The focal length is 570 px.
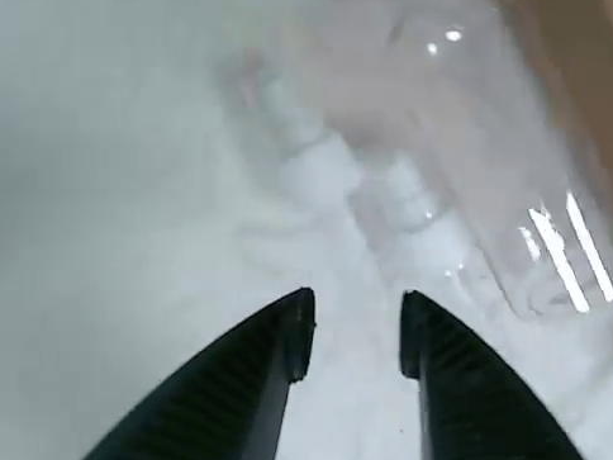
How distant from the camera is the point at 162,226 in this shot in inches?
7.47

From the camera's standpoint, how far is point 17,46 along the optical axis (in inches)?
7.08

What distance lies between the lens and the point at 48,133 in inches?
7.25

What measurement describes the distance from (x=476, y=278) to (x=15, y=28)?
0.545 ft

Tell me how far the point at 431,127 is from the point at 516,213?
0.04 m

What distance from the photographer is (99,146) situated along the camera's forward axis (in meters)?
0.19

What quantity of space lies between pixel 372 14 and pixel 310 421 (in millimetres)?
140

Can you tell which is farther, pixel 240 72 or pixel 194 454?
pixel 240 72

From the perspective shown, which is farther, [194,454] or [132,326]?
[132,326]

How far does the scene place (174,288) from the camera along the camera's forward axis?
0.636 feet

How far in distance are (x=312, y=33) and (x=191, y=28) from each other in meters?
0.04

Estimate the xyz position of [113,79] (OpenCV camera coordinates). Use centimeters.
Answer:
(-5.9, -4.6, 18.4)

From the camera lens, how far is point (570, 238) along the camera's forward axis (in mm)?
200

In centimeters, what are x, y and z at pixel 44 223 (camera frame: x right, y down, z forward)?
(-8.2, -0.2, 18.9)

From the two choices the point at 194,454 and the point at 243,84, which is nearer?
the point at 194,454

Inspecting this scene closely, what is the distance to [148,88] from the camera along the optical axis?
185mm

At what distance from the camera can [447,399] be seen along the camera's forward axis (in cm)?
9.9
